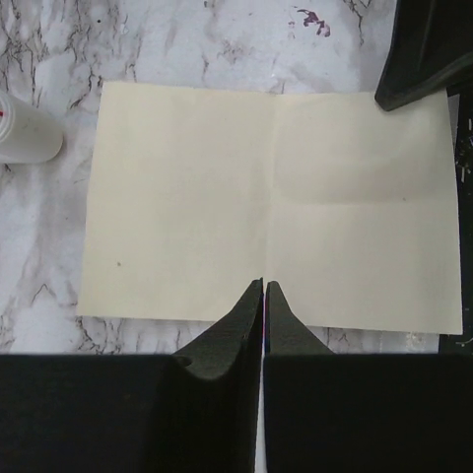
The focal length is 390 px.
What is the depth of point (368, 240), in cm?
22.6
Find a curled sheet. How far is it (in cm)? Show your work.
Position in the image: (322, 194)
Edges: (87, 201), (457, 213)
Apparent span = sqrt((457 - 87)**2 + (213 - 201)**2) = 370 px
Real span ~ 22.3 cm
Depth = focal length * real span / apparent span = 390 * 22.3 / 370 = 23.5 cm
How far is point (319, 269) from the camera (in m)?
0.227
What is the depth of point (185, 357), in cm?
7.8
